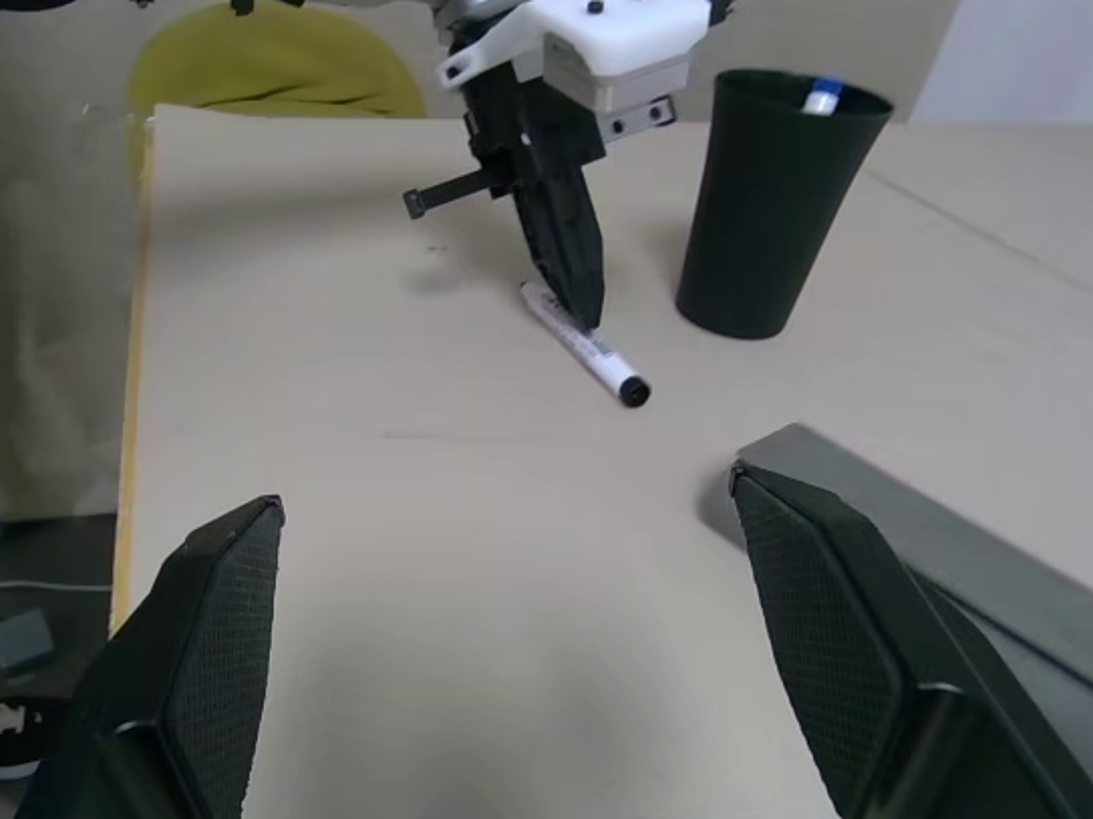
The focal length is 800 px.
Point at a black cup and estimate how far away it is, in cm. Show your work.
Pixel: (784, 164)
Edge pixels: (760, 337), (807, 78)
Apparent span = sqrt((807 - 760)^2 + (337 - 78)^2) = 263 px
Physical span ≈ 13.1 cm
Depth = focal length * physical span / apparent span = 800 * 13.1 / 263 = 39.8 cm
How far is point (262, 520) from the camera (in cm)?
12.1
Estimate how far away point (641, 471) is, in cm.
33.3
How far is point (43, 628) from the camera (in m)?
1.158
